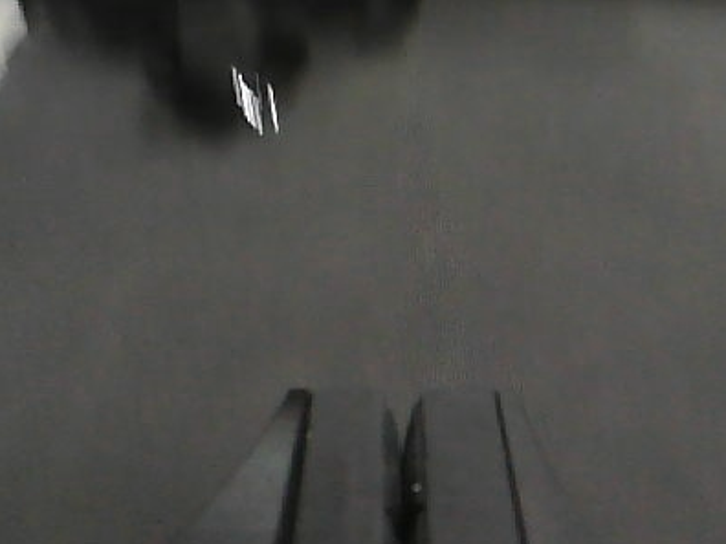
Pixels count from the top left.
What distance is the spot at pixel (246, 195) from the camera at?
The spot at pixel (246, 195) sits about 0.606 m away.
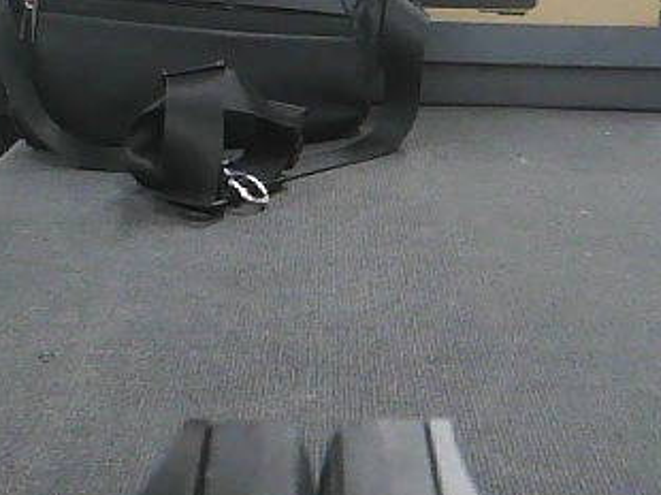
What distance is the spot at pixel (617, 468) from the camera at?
The spot at pixel (617, 468) sits about 0.404 m away.
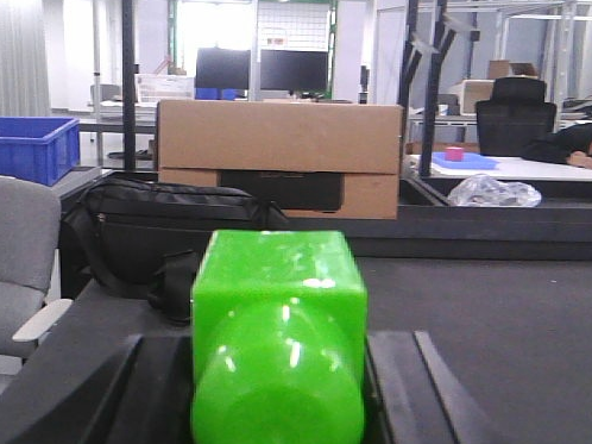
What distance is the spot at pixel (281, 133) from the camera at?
The spot at pixel (281, 133) sits about 1.068 m away.
